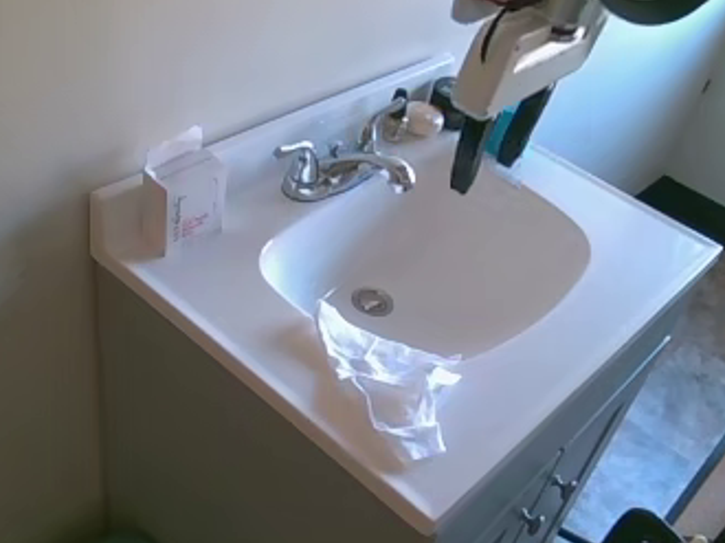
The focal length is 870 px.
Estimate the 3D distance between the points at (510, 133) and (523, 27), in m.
0.178
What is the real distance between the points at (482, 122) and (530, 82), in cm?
5.2
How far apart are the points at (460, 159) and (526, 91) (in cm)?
8.3
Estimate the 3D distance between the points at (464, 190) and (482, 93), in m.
0.129
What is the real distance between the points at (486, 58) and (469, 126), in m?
0.088
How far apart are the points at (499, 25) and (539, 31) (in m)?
0.048
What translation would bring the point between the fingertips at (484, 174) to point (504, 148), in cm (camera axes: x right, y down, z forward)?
2.4, -2.9, 2.0
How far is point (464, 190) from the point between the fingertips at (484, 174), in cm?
4.8
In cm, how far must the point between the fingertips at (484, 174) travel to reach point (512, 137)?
4.9
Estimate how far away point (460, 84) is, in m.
0.706
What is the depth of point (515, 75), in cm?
71.1
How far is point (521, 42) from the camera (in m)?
0.682
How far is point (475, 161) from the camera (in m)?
0.781
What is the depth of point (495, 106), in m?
0.716
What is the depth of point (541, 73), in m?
0.753
